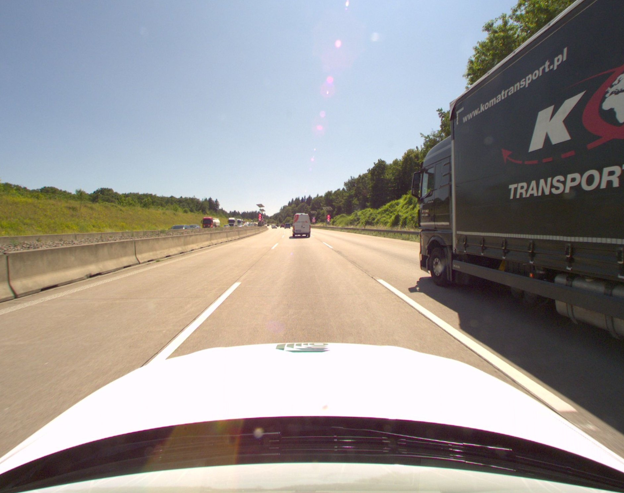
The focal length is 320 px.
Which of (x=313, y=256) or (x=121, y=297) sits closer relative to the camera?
(x=121, y=297)

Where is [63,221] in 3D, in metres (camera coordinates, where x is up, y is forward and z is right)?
(3.46, 43.00, -34.50)

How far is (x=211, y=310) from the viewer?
5.87m

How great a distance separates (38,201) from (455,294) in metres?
55.3

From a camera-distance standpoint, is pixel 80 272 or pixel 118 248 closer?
pixel 80 272

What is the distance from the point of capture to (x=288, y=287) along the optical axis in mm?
7782

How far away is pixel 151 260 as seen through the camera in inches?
556

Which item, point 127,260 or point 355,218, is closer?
point 127,260

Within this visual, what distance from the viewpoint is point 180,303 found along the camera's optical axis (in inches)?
252

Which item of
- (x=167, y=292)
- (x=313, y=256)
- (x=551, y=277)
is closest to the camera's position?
(x=551, y=277)

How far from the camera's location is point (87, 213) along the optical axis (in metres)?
50.7

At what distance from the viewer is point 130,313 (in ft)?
18.7

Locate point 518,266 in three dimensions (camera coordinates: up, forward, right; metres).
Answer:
(-0.33, 5.79, 3.56)

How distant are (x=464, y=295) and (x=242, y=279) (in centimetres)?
558

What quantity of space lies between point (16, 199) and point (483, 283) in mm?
53196

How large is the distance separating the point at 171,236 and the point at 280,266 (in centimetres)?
1101

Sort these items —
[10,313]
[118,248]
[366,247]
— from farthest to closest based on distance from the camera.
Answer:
[366,247]
[118,248]
[10,313]

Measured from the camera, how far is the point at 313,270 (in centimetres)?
1067

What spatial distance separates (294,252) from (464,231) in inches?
463

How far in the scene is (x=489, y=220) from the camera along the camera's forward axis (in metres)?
5.64

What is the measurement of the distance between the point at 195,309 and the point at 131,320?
3.45ft

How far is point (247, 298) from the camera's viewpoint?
22.3ft

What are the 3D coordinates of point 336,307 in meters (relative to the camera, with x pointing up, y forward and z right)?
(-1.09, 6.01, 0.43)
